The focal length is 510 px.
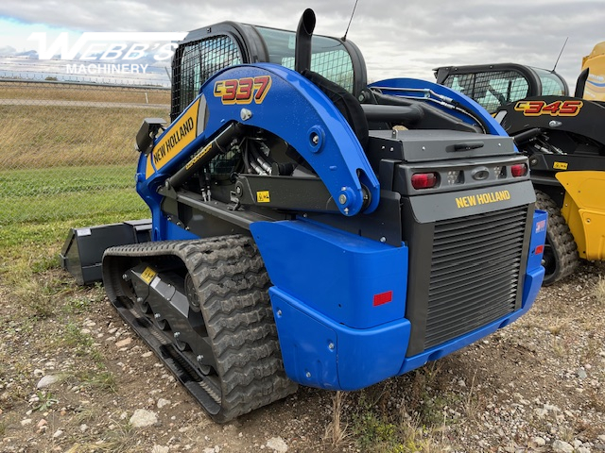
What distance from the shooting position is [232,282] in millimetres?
2650

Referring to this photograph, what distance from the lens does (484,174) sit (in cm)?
243

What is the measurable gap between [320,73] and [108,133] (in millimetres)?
14138

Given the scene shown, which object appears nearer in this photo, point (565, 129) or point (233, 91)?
point (233, 91)

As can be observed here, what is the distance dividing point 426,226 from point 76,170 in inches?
478

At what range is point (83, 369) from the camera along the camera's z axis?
125 inches

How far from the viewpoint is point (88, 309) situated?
4121mm

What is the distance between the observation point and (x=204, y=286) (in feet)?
8.47

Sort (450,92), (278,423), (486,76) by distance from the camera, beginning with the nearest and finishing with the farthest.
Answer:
1. (278,423)
2. (450,92)
3. (486,76)

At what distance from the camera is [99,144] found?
15.4 m

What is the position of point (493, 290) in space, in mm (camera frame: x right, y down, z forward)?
(960, 320, 2578)

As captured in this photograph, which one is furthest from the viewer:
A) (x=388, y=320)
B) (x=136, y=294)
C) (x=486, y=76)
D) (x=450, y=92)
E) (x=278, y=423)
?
(x=486, y=76)

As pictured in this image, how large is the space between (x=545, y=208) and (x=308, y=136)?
3.50 metres

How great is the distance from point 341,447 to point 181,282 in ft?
4.80

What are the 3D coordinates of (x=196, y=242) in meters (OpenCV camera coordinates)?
(-0.59, 0.09, 2.83)

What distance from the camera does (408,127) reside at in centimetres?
335

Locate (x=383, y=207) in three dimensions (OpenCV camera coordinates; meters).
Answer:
(0.34, -0.08, 2.17)

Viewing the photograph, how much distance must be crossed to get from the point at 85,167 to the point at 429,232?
41.3 ft

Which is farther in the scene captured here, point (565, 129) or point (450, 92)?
point (565, 129)

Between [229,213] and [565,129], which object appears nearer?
[229,213]

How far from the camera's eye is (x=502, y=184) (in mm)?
2521

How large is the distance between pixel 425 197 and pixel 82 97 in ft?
75.2

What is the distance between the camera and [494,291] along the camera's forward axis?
8.48 feet
